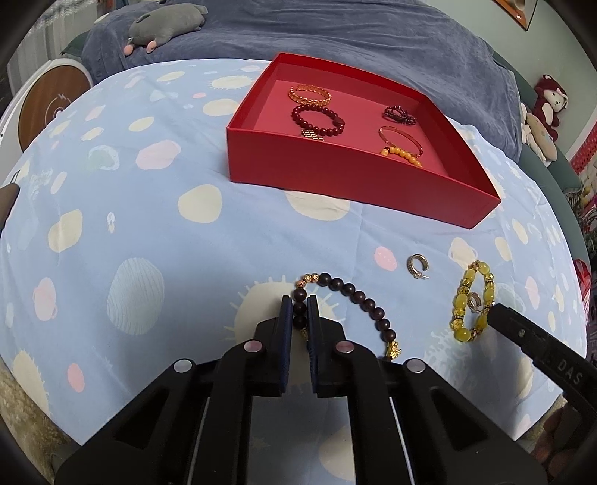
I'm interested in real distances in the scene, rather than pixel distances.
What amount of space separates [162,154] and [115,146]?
0.247 feet

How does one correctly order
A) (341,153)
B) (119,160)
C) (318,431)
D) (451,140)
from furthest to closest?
(451,140) → (119,160) → (341,153) → (318,431)

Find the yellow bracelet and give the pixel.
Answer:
(463,302)

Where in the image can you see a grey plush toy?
[163,27]

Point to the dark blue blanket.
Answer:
(373, 33)

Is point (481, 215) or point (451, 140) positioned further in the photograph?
point (451, 140)

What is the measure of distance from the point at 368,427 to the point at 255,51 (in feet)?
3.081

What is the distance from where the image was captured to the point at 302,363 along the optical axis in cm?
11.2

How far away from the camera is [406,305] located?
5.48 inches

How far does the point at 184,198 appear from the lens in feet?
0.495

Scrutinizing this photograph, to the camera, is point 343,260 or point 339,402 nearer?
point 339,402

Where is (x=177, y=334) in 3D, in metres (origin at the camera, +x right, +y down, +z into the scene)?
(-0.067, 0.051, 0.107)

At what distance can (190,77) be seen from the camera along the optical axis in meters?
0.274

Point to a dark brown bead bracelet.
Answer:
(355, 298)

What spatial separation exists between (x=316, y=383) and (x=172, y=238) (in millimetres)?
123

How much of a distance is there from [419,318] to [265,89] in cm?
26.9

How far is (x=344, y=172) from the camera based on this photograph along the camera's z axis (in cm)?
15.0

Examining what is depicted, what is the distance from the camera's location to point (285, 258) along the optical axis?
5.60 inches

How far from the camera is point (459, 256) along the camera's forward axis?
0.170m

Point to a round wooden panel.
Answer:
(52, 108)

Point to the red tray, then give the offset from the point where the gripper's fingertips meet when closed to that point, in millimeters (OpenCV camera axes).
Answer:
[335, 175], offset (26, -81, 23)

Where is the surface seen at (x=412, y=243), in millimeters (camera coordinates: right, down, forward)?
(90, 1, 167)

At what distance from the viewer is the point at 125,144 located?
173 millimetres
